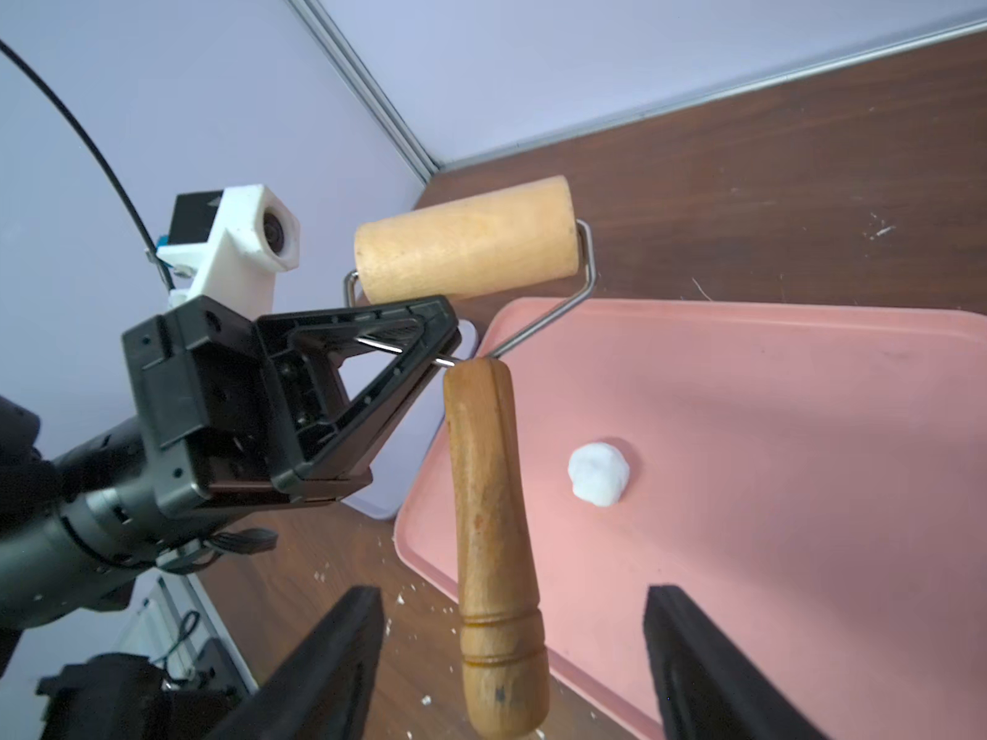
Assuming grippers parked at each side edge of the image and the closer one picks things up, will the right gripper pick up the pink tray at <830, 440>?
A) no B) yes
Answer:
B)
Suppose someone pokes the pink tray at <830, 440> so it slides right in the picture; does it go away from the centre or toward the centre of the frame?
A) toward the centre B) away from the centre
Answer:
B)
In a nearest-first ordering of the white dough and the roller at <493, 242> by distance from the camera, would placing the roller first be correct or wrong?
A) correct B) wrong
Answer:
A)
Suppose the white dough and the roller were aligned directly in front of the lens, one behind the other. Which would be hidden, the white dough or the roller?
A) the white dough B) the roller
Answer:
A)
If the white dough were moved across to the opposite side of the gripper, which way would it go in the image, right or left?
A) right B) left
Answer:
B)
